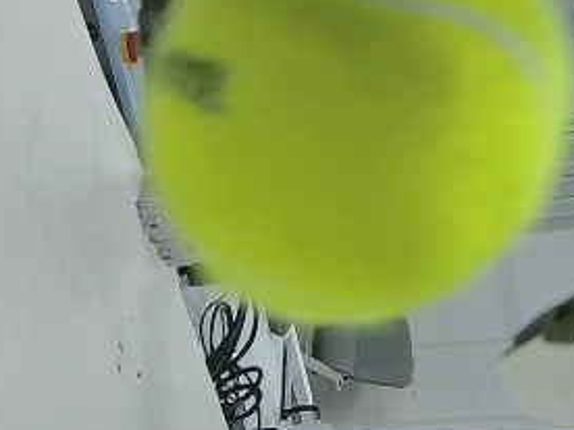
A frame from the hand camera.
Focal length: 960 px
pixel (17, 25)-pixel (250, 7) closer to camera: pixel (250, 7)
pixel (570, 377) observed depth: 120 millimeters
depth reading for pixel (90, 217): 603 millimeters
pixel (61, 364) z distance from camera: 543 millimeters
